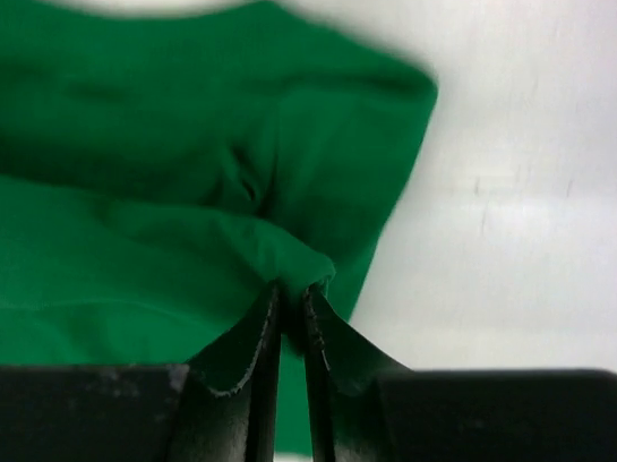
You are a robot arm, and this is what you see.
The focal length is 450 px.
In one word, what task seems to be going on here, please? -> Folding
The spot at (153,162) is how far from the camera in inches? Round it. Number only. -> 7
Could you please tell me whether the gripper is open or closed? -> The gripper is closed, with its tips pinching the green fabric.
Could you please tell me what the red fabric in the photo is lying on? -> The fabric is actually green rather than red, and it is lying on a white surface.
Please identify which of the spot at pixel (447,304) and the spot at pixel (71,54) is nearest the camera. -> spot at pixel (71,54)
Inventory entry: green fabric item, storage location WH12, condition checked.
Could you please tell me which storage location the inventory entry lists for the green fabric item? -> Storage location WH12
